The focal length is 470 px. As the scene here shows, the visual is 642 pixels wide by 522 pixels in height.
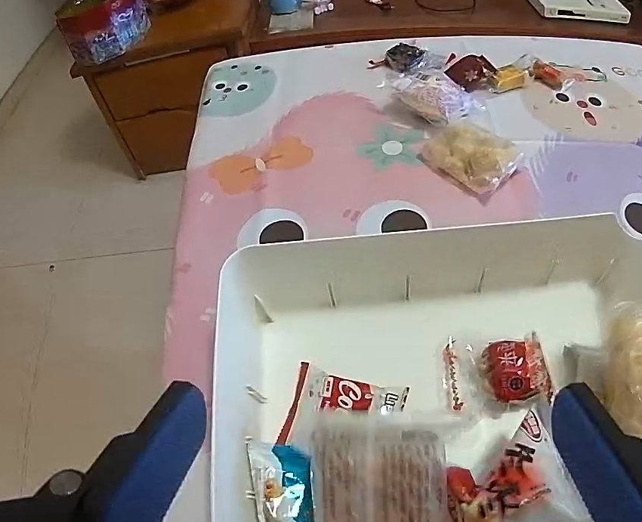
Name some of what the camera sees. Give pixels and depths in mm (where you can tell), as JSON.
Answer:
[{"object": "desk", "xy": [224, 203], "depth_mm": 458}, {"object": "clear flat packet", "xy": [380, 495]}, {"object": "pale bag", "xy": [636, 380], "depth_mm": 247}]

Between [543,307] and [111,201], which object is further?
[111,201]

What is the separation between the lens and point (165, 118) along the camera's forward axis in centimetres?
124.9

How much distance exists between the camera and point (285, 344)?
1.194ft

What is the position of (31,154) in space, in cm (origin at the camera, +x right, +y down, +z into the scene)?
(-126.0, -44.8, 168.4)

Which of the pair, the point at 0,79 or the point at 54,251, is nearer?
the point at 54,251

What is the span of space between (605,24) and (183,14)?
1.251m

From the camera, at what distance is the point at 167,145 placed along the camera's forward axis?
1.346 meters

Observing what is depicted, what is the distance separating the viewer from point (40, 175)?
1.590 meters

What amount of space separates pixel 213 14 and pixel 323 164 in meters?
0.880

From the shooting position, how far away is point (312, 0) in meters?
1.223

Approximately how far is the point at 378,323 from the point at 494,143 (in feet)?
0.692

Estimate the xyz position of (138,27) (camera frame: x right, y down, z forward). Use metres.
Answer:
(-0.492, -0.602, 1.041)

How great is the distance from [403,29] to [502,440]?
1.141 meters

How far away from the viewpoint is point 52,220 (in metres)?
1.440

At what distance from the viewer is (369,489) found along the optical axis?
0.258m

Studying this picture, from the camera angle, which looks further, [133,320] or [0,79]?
[0,79]

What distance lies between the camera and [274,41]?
3.899ft
